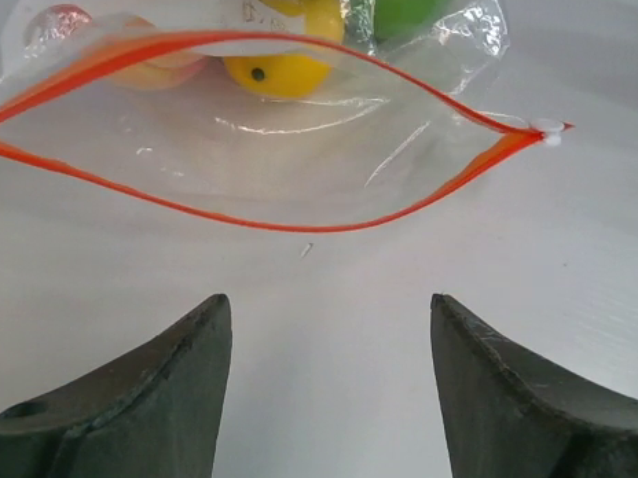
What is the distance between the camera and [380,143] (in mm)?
301

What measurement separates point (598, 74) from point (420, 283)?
0.194 meters

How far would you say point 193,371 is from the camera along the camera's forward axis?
4.36 inches

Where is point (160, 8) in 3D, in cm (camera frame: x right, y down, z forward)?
(-6.0, -8.6, 20.3)

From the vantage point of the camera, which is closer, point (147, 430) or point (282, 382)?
point (147, 430)

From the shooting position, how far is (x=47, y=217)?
0.276 m

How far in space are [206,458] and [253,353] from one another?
0.392ft

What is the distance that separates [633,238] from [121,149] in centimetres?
27.9

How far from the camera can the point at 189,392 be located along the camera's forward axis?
107 mm

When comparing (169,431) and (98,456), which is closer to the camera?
(98,456)

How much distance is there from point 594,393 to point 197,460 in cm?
7.9

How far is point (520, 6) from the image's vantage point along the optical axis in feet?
1.190

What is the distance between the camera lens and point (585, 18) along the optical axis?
14.11 inches

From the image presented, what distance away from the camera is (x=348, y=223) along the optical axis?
0.275 metres

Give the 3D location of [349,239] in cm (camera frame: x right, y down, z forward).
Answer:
(1.6, 0.0, 27.0)

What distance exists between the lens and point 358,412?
0.751 ft
